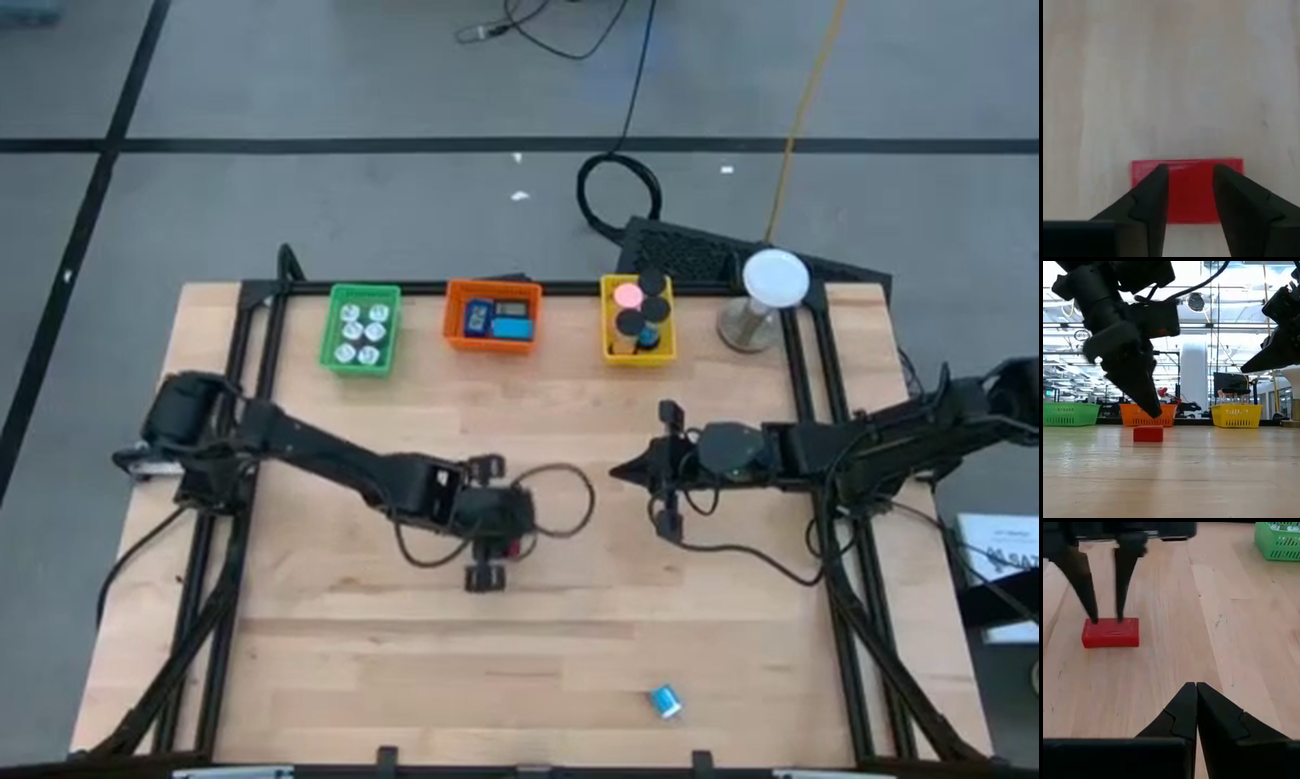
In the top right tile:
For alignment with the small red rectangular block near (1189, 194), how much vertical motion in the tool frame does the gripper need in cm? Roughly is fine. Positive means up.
-2
